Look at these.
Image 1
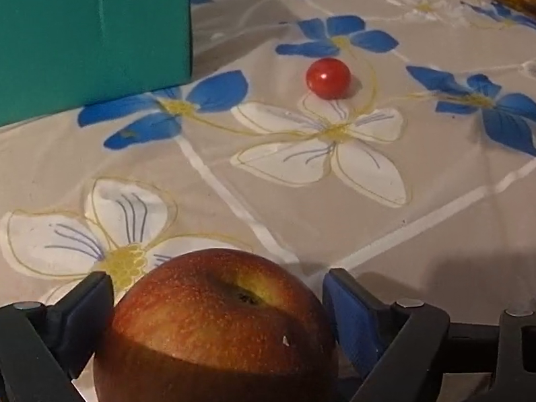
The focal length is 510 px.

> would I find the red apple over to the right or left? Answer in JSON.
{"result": "left"}
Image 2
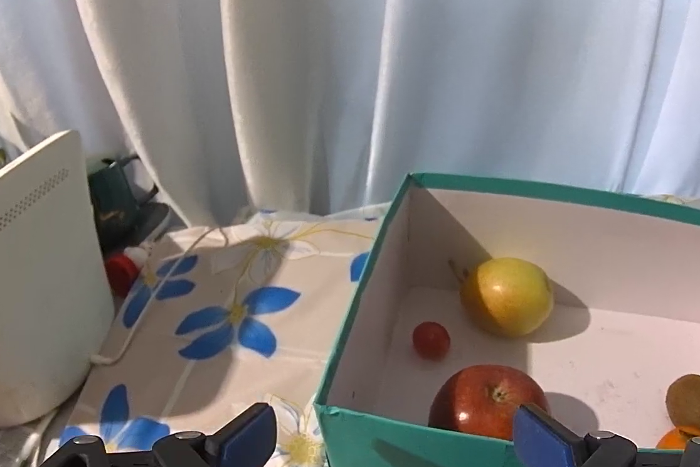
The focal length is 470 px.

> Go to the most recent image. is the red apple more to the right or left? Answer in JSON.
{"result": "right"}
